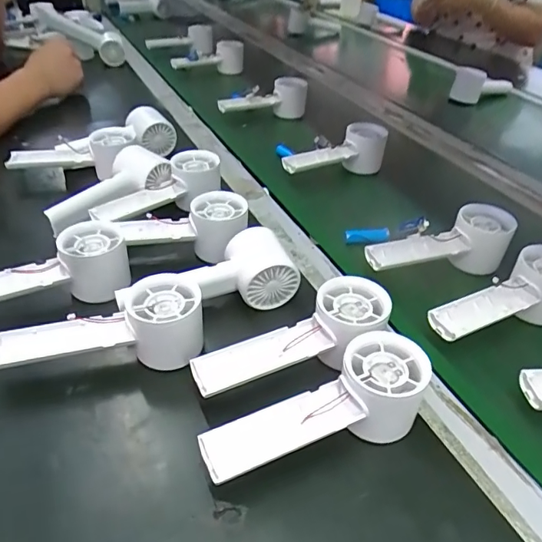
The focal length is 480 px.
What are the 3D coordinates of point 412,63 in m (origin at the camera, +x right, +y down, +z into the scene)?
(0.436, -0.640, 1.465)

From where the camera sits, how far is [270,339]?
1.224 feet

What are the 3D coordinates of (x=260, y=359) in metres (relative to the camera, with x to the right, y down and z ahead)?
(-0.008, 0.069, 0.373)

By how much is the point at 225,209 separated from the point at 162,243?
7.3 centimetres

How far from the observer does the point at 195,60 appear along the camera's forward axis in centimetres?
103.0

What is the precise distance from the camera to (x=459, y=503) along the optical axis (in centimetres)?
30.5

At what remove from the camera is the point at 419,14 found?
151.6cm

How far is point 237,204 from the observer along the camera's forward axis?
1.576ft

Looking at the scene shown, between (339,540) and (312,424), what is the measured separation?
2.67 inches

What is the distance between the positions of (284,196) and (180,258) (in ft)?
0.660

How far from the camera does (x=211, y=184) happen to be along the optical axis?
0.546 meters

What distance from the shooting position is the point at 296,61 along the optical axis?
107.1 cm

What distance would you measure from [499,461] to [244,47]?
0.945 m

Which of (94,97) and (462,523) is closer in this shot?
(462,523)

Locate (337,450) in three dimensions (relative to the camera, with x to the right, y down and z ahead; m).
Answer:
(0.046, 0.124, 0.329)

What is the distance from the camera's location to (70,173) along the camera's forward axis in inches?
24.88

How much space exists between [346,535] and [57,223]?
420 millimetres

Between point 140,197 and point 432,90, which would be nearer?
point 140,197

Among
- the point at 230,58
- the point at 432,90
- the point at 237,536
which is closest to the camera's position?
the point at 237,536

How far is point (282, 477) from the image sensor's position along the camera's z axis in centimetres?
31.7

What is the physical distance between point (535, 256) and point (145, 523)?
40.2 centimetres

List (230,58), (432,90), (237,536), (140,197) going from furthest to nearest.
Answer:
(432,90) → (230,58) → (140,197) → (237,536)

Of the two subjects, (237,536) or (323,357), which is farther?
(323,357)
